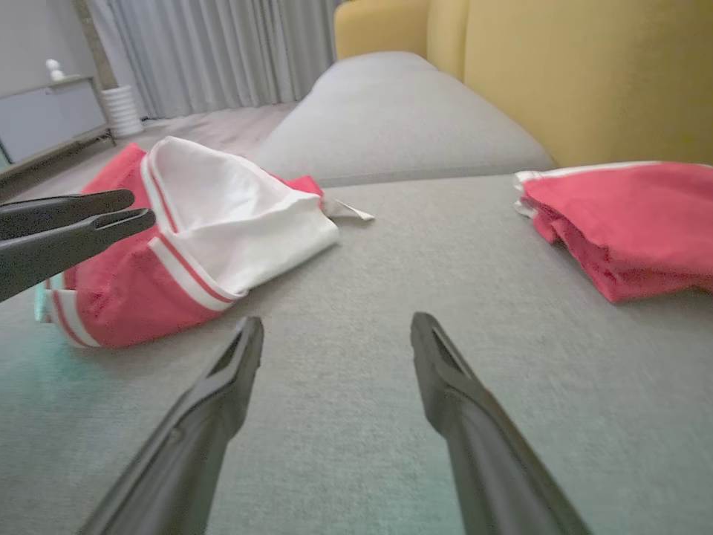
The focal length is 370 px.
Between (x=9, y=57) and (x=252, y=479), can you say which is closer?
(x=252, y=479)

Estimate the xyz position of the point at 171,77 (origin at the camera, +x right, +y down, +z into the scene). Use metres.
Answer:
(-1.766, -1.818, 3.497)

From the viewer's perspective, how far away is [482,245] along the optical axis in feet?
0.941

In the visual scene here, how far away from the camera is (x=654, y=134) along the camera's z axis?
0.510 m

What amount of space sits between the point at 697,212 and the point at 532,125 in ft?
1.919

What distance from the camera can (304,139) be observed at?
713mm

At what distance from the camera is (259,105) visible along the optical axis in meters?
3.567

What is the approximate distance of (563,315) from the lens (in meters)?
0.219

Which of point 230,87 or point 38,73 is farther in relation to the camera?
point 230,87

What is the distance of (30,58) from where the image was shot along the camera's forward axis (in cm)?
239.7

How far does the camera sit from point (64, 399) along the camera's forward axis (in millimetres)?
191

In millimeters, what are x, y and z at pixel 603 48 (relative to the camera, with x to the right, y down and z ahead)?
(336, -298, 529)

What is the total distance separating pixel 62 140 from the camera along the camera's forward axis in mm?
2241

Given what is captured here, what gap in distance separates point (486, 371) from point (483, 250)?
4.57 inches

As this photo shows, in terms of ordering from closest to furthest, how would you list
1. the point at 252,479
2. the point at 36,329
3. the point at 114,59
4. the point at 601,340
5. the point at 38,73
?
the point at 252,479
the point at 601,340
the point at 36,329
the point at 38,73
the point at 114,59

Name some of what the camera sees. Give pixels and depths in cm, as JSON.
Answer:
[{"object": "garment", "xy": [183, 237], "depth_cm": 22.2}]

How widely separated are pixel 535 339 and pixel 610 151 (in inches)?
18.75

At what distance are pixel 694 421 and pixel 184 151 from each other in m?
0.324
